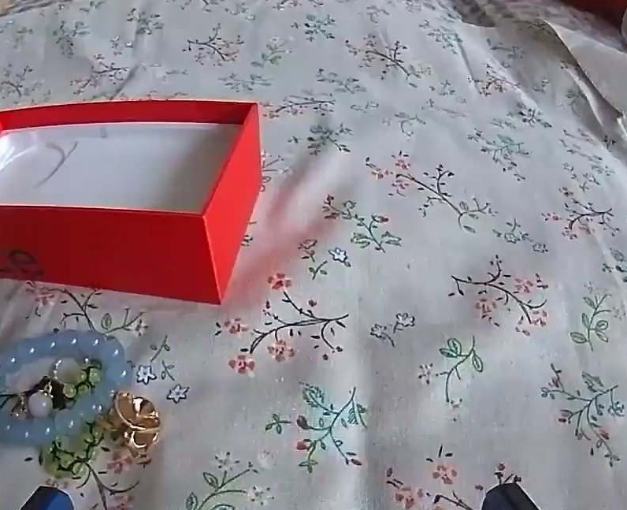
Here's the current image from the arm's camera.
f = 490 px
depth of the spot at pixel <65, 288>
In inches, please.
About 9.1in
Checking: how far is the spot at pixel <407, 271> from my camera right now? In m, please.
About 0.247m
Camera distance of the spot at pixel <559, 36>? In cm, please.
About 43.1cm
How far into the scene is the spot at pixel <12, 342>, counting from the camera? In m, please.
About 0.205m
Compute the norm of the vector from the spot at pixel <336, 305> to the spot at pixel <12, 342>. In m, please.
About 0.163m
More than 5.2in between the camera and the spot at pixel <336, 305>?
Yes
